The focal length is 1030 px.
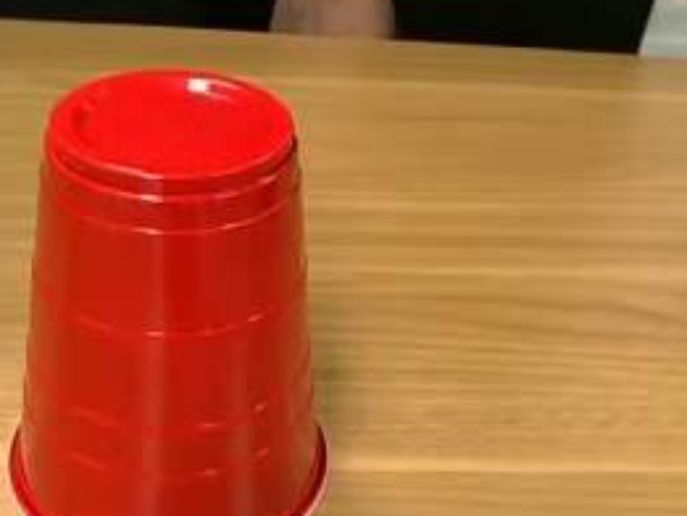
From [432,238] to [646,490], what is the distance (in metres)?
0.148

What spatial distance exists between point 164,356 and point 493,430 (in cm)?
13.1

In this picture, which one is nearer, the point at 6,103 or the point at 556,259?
the point at 556,259

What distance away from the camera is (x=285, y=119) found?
0.850 ft

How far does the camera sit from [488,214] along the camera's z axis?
0.452 meters

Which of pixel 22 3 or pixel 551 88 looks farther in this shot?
pixel 22 3

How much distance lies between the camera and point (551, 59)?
612mm

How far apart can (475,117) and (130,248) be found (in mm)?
327

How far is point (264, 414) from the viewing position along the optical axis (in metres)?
0.272

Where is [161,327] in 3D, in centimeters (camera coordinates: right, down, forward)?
(-4.3, 1.6, 24.6)

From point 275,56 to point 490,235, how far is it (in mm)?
201

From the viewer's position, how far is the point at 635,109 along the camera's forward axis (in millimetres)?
563

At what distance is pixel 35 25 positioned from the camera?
1.909ft

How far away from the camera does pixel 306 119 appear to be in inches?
20.22

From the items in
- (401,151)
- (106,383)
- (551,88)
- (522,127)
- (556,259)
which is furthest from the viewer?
(551,88)

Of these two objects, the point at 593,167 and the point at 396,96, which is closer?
the point at 593,167

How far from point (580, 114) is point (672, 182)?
0.246ft

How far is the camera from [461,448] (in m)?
0.330

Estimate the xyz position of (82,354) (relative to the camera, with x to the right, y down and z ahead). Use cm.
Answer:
(-6.4, 2.3, 25.3)

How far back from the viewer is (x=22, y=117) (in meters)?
0.487

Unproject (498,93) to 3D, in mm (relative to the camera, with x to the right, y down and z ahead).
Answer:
(85, -91, 564)

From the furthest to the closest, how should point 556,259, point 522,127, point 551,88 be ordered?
point 551,88 > point 522,127 > point 556,259

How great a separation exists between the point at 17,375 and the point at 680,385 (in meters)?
0.228
